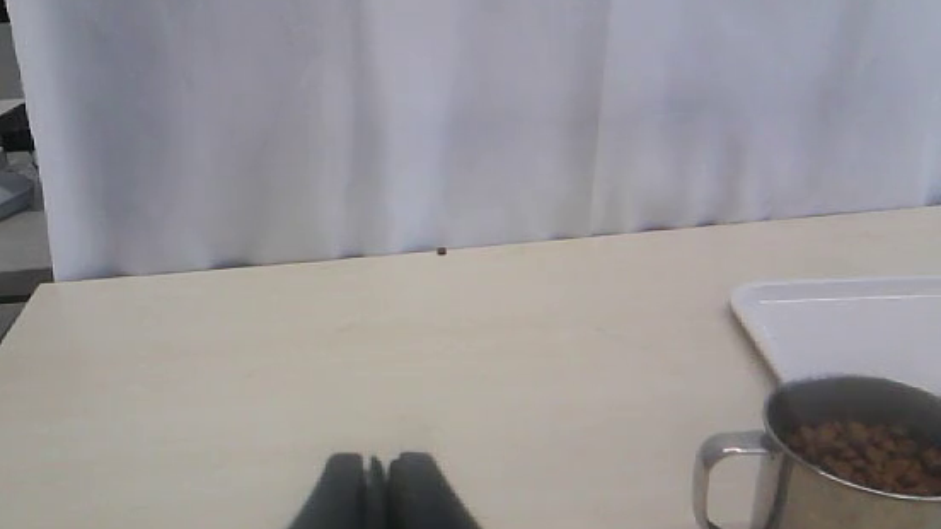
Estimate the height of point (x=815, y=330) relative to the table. Around 0.0cm
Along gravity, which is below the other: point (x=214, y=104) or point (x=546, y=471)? Point (x=546, y=471)
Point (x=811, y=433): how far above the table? Around 6.3cm
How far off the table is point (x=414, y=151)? Around 8.7cm
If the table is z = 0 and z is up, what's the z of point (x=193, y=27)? Around 18.8cm
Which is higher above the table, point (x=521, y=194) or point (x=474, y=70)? Point (x=474, y=70)
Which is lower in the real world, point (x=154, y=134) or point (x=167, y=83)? Point (x=154, y=134)
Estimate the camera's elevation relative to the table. Around 28.2cm
